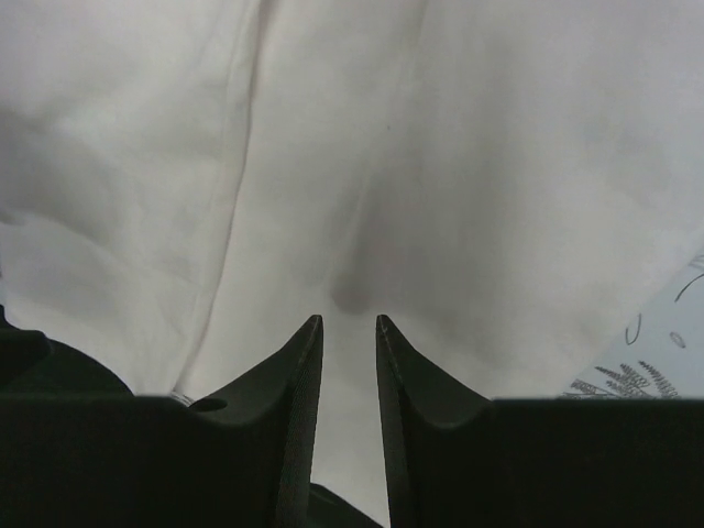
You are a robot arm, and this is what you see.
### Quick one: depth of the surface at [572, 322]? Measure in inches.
approx. 6.1 inches

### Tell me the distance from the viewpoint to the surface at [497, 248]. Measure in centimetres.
approx. 14.8 centimetres

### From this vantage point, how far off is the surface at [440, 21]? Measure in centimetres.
approx. 12.0 centimetres

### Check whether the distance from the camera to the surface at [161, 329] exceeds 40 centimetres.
no

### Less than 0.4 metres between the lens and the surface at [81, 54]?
yes

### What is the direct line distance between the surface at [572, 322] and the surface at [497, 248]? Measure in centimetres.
approx. 4.1 centimetres

